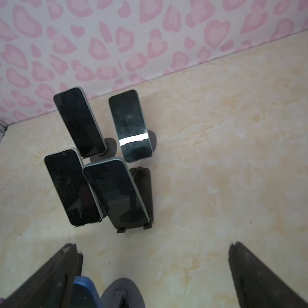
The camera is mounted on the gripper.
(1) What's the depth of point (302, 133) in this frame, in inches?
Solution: 13.6 in
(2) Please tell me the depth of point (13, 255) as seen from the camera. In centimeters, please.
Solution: 39.9 cm
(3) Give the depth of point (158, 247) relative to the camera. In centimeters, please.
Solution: 31.7 cm
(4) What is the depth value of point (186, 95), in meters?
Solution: 0.492 m
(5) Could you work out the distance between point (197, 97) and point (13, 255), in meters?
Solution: 0.587 m
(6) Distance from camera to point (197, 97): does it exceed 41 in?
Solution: no
